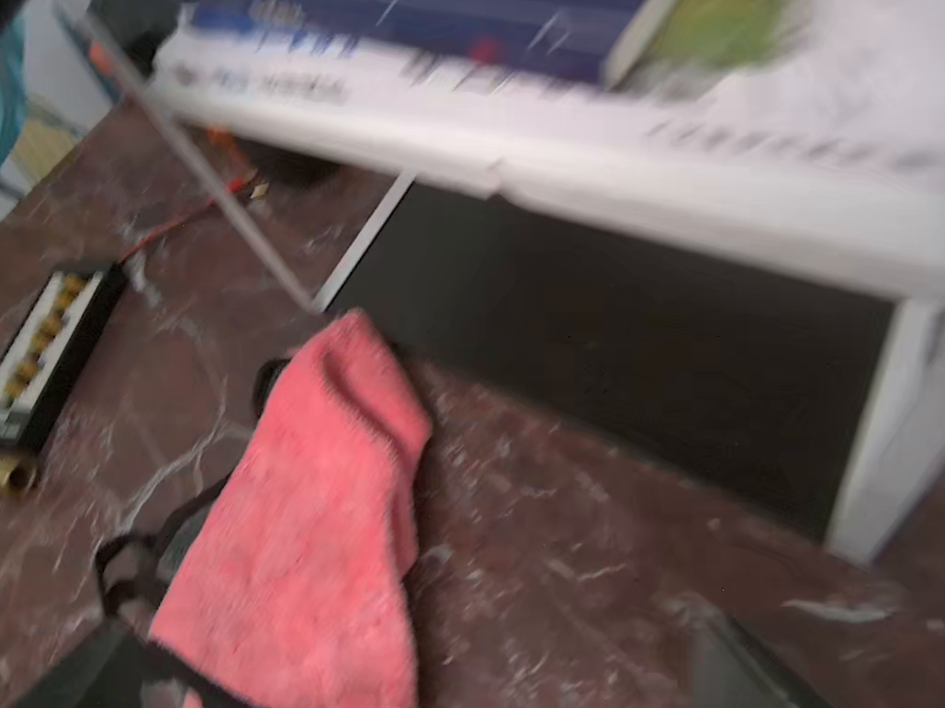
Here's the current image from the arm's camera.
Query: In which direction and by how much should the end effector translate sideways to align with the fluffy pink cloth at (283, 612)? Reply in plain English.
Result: Something like 6.0 cm left.
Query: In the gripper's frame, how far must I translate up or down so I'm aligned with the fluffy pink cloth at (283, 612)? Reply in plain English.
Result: You'd move 15.8 cm down.
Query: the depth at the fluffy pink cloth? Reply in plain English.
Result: It's roughly 28.1 cm from the lens.
